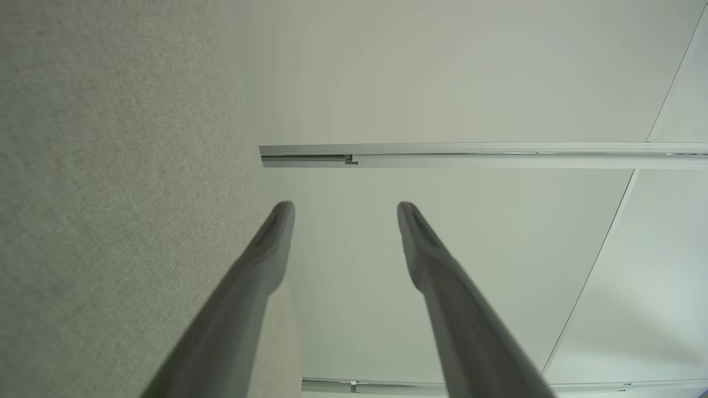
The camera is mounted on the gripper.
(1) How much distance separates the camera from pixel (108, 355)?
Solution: 14.7 centimeters
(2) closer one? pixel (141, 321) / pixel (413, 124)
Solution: Pixel (141, 321)
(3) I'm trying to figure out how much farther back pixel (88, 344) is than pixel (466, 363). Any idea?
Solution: 7.7 centimeters
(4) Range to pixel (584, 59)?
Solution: 58.2 centimeters
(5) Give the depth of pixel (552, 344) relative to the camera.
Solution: 105.9 centimeters
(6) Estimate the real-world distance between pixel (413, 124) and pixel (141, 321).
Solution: 62.7 centimeters
